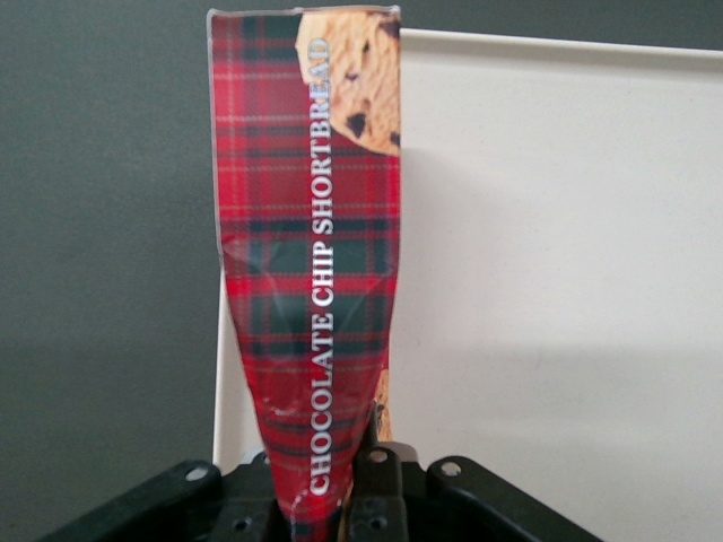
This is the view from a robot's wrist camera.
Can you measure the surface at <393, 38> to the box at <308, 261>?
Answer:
The distance from the surface at <393, 38> to the box at <308, 261> is 4 cm.
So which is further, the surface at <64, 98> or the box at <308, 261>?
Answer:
Checking the surface at <64, 98> against the box at <308, 261>, the farther from the camera turns out to be the surface at <64, 98>.
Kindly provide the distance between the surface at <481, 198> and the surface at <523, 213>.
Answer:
Straight-line distance, the surface at <481, 198> to the surface at <523, 213>: 2 cm.
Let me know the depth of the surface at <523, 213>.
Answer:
The surface at <523, 213> has a depth from the camera of 21 cm.
